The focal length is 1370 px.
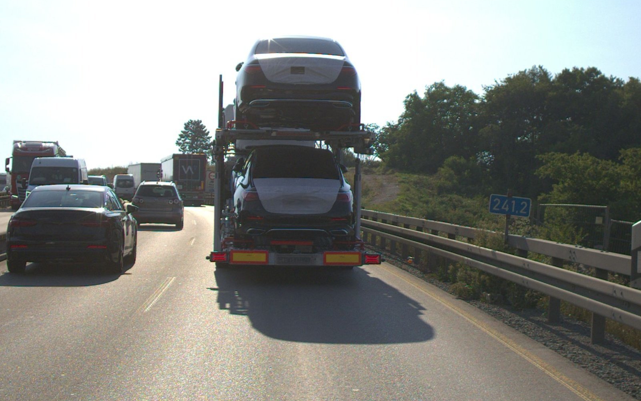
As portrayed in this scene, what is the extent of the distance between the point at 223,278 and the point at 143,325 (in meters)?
6.98

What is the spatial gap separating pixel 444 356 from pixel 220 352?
1995 mm

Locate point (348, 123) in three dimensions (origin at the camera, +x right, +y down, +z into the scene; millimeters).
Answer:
(487, -1321, 23910)

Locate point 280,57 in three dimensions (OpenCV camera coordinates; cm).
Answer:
(-57, -204, 1966)

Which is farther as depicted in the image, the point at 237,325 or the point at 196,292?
the point at 196,292

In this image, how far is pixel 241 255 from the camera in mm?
19707

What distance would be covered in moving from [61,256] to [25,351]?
888 centimetres

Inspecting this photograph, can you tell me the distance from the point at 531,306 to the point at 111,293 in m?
5.65

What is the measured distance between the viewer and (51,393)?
9.82 meters

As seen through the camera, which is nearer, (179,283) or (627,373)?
(627,373)

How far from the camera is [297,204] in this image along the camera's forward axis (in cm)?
1963

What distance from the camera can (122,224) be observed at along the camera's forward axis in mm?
20994

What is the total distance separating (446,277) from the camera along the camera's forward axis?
74.4 ft

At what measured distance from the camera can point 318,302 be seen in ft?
57.4

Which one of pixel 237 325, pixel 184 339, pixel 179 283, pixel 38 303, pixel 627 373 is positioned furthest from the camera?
pixel 179 283

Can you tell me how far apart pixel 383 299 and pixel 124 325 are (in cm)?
472

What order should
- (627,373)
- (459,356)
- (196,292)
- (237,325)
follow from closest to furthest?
(627,373), (459,356), (237,325), (196,292)

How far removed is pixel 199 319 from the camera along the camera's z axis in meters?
15.1

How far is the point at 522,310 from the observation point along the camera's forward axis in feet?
54.8

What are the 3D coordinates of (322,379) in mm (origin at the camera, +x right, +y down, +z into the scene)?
(18, 1380, 10690)

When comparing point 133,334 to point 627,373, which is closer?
point 627,373

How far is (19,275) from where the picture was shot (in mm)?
21461

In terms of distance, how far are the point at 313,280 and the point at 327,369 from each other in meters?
8.46
